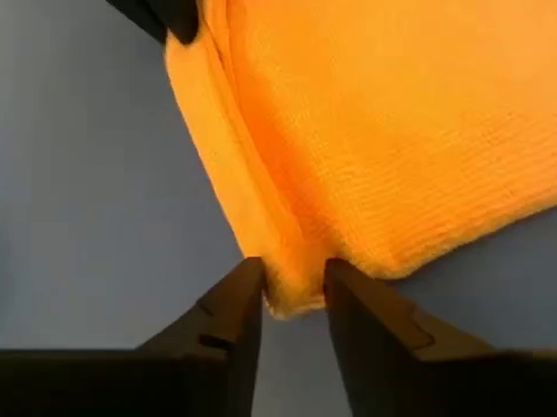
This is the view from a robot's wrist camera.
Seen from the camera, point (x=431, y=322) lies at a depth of 69 mm.
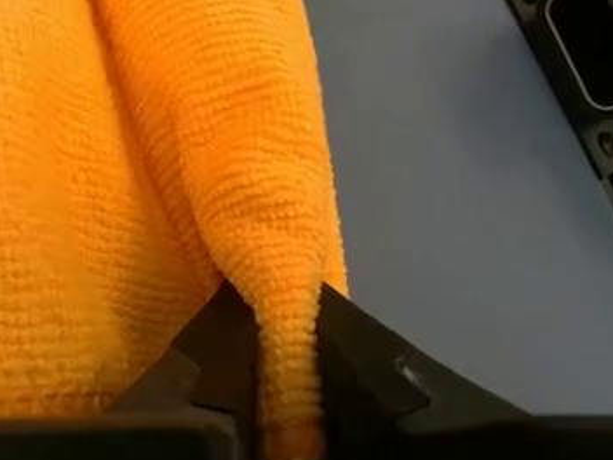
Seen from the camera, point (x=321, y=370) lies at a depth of 82 mm.
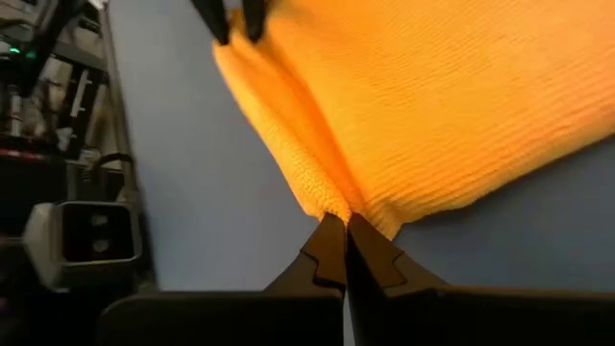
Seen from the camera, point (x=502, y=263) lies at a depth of 92 mm.
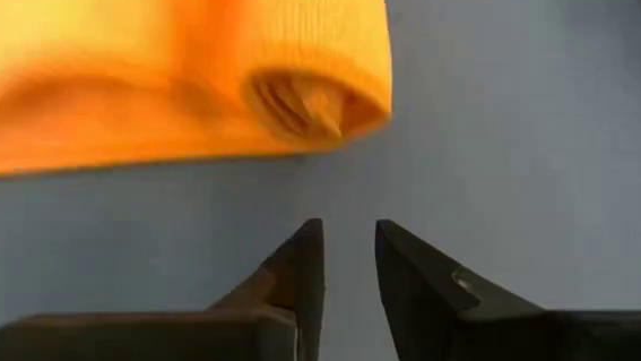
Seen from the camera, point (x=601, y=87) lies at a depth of 167 mm.
